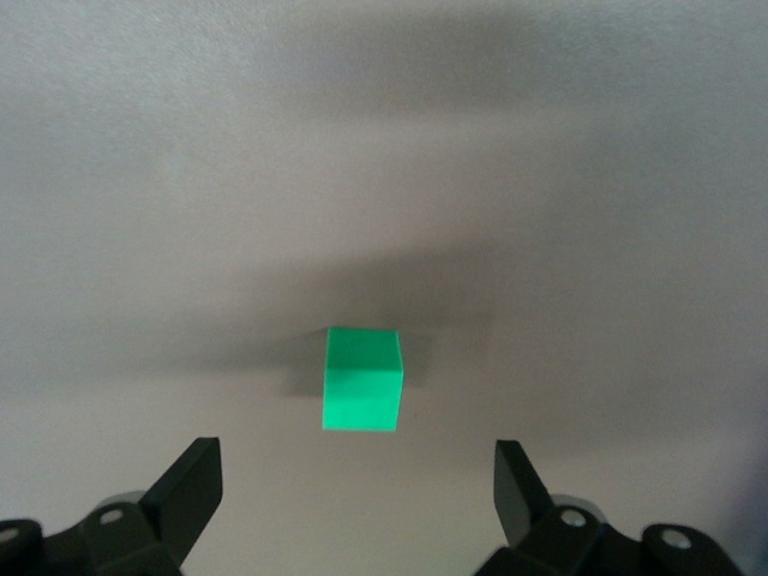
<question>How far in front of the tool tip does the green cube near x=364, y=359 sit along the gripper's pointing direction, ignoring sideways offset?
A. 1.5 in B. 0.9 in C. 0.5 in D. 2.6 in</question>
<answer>B.</answer>
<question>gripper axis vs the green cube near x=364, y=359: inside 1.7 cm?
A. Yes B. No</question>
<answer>B.</answer>
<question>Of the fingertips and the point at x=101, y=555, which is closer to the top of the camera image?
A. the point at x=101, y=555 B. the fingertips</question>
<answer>B.</answer>
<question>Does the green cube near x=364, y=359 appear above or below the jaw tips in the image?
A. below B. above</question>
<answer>B.</answer>
